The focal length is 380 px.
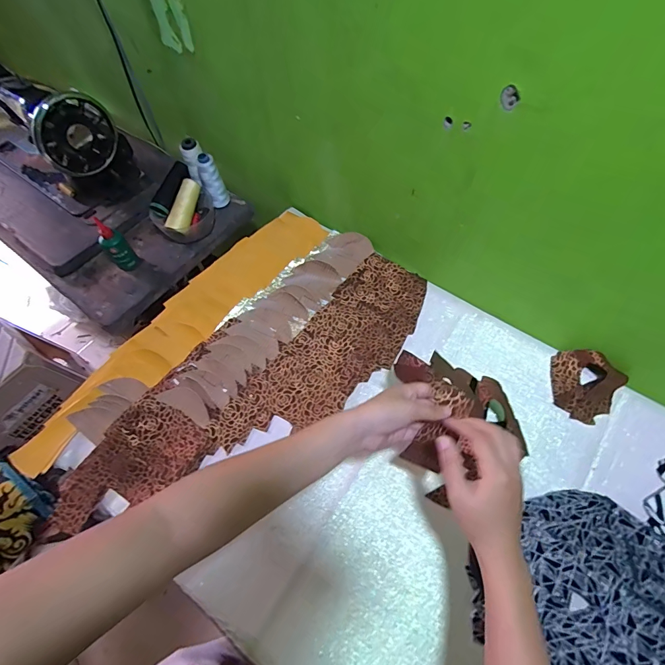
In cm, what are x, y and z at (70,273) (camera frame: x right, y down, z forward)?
(-52.8, -11.9, 75.6)

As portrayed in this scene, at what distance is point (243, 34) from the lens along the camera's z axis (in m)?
0.593

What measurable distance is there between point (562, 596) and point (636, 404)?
0.319 meters

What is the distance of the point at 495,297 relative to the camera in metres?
0.623

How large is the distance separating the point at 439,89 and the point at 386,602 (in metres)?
0.627

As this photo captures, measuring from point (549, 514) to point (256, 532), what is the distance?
1.267ft

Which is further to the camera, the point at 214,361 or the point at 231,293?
the point at 231,293

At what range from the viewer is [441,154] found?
50.0cm

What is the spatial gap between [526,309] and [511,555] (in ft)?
1.292

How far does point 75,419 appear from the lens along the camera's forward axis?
1.921ft

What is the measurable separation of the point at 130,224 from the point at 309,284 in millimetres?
433

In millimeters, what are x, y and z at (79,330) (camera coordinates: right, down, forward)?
(-1107, -10, 1643)

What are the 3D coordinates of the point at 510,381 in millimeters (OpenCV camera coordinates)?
(286, 79, 604)

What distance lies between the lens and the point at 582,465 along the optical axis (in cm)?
53.5

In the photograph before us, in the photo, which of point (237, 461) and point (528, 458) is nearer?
point (237, 461)

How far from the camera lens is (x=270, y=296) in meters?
0.683

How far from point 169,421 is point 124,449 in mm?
72

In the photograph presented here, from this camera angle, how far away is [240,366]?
0.621 m

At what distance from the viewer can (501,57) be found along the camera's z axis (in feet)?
1.271

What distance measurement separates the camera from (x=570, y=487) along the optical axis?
51.6 cm

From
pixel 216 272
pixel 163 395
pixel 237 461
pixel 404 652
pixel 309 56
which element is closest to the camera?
pixel 237 461

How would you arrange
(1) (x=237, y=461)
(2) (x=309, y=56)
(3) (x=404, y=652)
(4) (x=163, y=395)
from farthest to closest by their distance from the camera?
1. (4) (x=163, y=395)
2. (2) (x=309, y=56)
3. (3) (x=404, y=652)
4. (1) (x=237, y=461)
